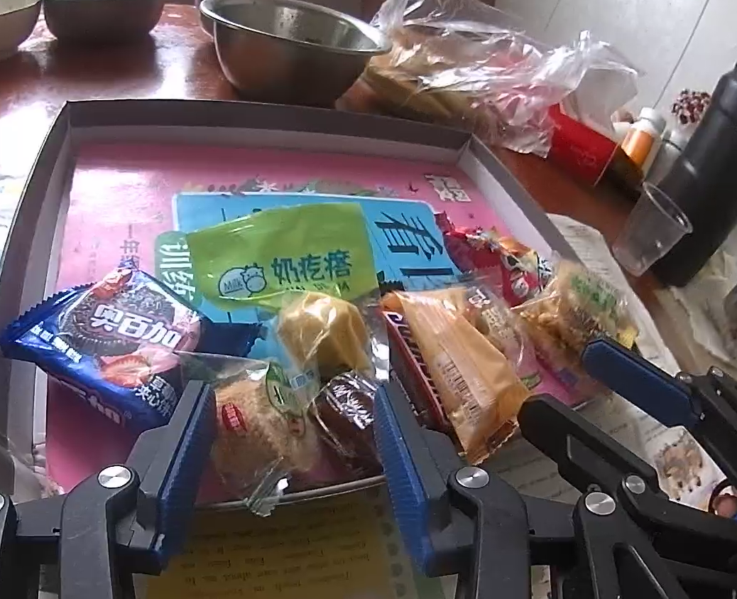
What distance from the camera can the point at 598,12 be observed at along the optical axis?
0.781 m

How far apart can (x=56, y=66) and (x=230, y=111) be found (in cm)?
22.9

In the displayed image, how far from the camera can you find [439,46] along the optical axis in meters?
0.362

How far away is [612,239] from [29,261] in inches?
18.95

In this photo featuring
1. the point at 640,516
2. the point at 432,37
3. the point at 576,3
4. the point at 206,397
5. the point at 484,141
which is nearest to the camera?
the point at 640,516

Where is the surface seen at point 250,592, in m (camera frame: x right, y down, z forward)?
(-0.035, 0.099, 0.119)

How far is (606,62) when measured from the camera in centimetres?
28.3

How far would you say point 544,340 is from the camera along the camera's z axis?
182 mm

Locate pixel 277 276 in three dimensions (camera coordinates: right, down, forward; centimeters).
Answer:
(-3.4, -0.9, 16.4)

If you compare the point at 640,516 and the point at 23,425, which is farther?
the point at 23,425

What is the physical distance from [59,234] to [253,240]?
9.8cm

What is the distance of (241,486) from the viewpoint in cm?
11.1

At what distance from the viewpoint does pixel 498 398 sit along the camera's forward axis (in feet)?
0.472

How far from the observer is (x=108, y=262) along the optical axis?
17.0cm

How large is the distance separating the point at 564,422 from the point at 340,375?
0.078 metres

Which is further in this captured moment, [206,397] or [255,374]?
[255,374]

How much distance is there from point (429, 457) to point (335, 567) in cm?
8.0

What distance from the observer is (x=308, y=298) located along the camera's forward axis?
15.7cm

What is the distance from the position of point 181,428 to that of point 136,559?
0.035m

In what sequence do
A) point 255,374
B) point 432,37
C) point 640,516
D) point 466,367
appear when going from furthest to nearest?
1. point 432,37
2. point 466,367
3. point 255,374
4. point 640,516

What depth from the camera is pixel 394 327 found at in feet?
0.526

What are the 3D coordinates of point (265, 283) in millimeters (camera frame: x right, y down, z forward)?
(-38, -6, 161)
